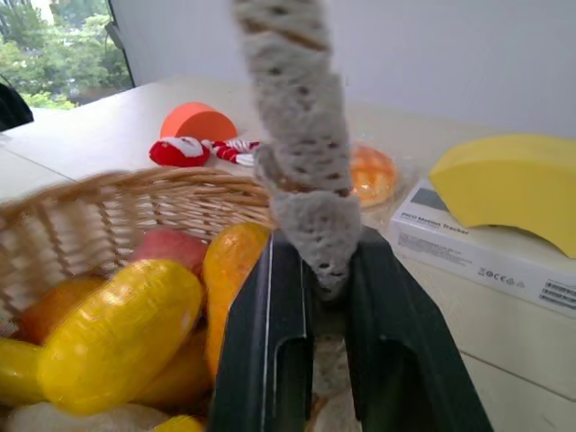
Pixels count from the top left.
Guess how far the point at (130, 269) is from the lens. 6.6 inches
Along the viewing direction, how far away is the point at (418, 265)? 11.3 inches
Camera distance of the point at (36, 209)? 7.4 inches
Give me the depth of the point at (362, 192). 13.6 inches
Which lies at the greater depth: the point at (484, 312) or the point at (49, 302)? the point at (484, 312)
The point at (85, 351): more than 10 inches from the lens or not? nope
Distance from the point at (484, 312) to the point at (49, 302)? 10.7 inches
